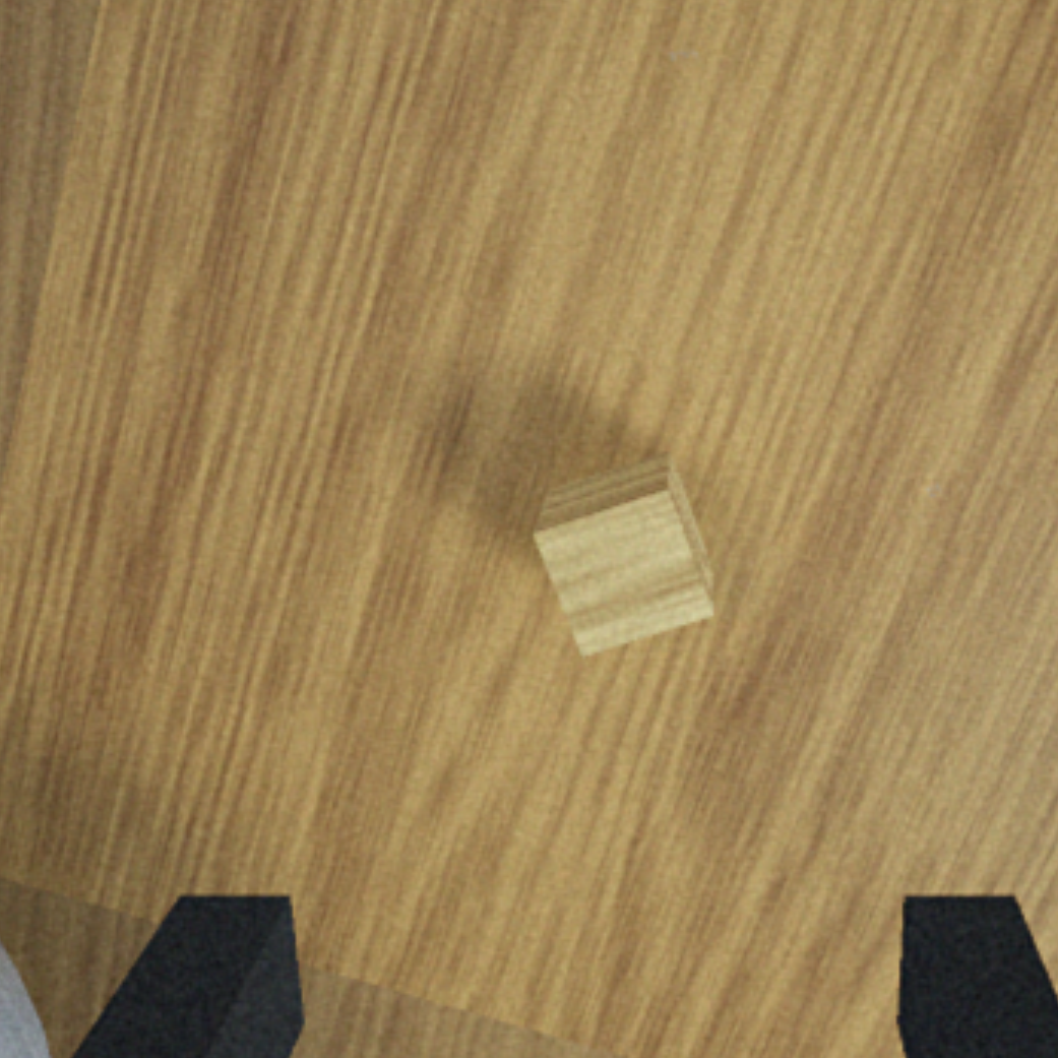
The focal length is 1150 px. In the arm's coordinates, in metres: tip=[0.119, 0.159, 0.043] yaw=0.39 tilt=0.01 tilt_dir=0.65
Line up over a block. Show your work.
Block: pixel (626, 553)
Going straight down, the gripper lands at: (636, 605)
Error right in the image ≈ -0.001 m
Error up in the image ≈ 0.010 m
Image right, in the arm's axes = (cos(yaw), sin(yaw)) = (cos(0.39), sin(0.39)) = (0.925, 0.380)
Image up, in the arm's axes = (-sin(yaw), cos(yaw)) = (-0.380, 0.925)
Move = error right × image right + error up × image up = -0.001 × (0.925, 0.380) + 0.010 × (-0.380, 0.925) = (-0.005, 0.009) m
Target = tip + move = (0.119, 0.159) + (-0.005, 0.009) = (0.114, 0.168) m
Length of the move = √((-0.005)² + 0.009²) = 0.010 m
Lined up to begin with (within 0.02 m)? 0.010 < 0.02, so yes
